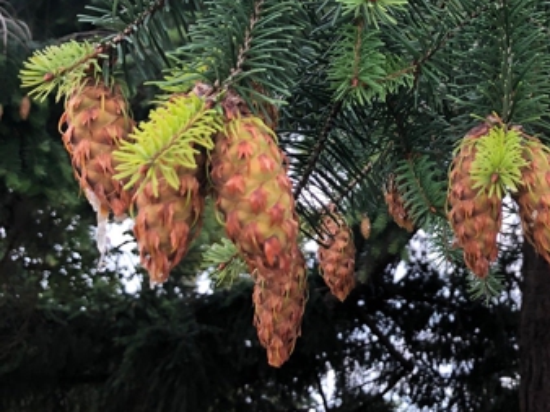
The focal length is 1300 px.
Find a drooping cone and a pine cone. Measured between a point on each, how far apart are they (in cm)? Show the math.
Drooping cone: pixel (254, 192), depth ≈ 54.5 cm
Pine cone: pixel (472, 209), depth ≈ 59.1 cm
Offset across the image ≈ 9.3 cm
Depth offset = 59.1 - 54.5 = 4.6 cm
Distance = sqrt(offset across the image^2 + depth offset^2) = sqrt(9.3^2 + 4.6^2) = 10.4 cm
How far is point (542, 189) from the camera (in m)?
0.603
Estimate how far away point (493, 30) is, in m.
0.696
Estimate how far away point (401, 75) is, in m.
0.674
